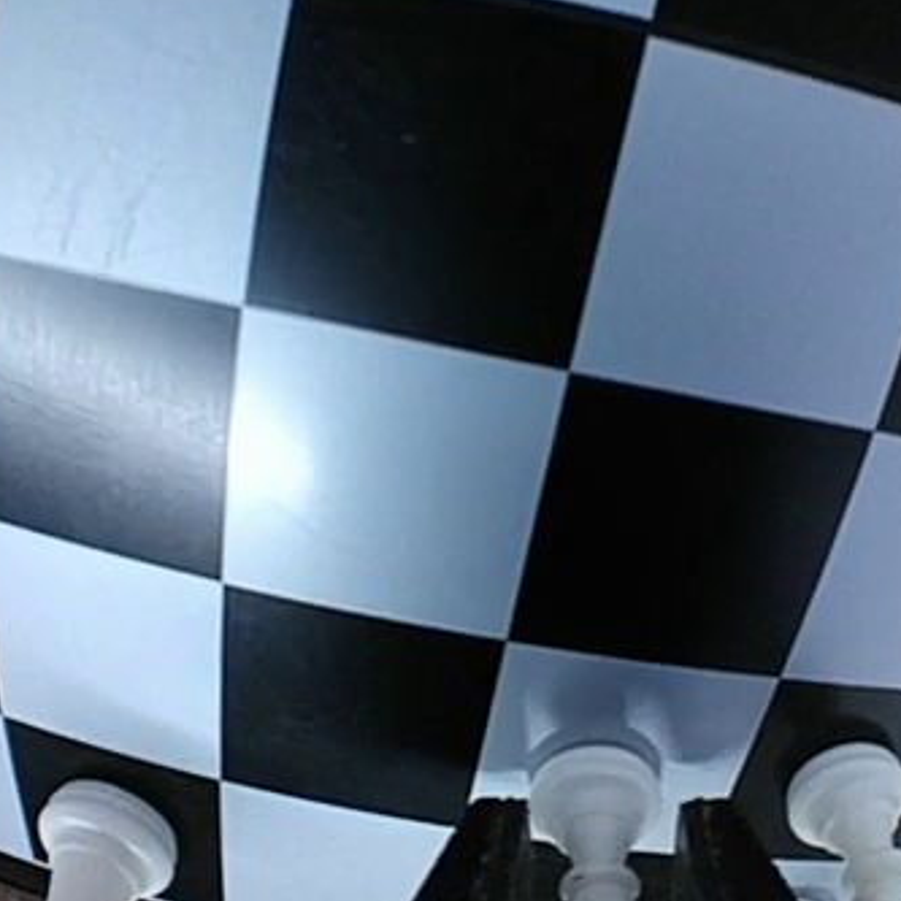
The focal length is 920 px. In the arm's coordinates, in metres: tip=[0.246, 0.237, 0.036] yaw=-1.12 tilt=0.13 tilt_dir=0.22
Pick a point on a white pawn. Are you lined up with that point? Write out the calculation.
White pawn: at (599, 815)
Where the gripper would land: (602, 844)
Gap right in the image ≈ 0.000 m
Gap up in the image ≈ 0.004 m
Image right, in the arm's axes = (cos(yaw), sin(yaw)) = (cos(-1.12), sin(-1.12)) = (0.436, -0.900)
Image up, in the arm's axes = (-sin(yaw), cos(yaw)) = (0.900, 0.436)
Move = gap right × image right + gap up × image up = 0.000 × (0.436, -0.900) + 0.004 × (0.900, 0.436) = (0.004, 0.002) m
New position = tip + move = (0.246, 0.237) + (0.004, 0.002) = (0.250, 0.239) m
Length of the move = √(0.004² + 0.002²) = 0.004 m
Lined up (within 0.02 m)? 0.004 < 0.02, so yes
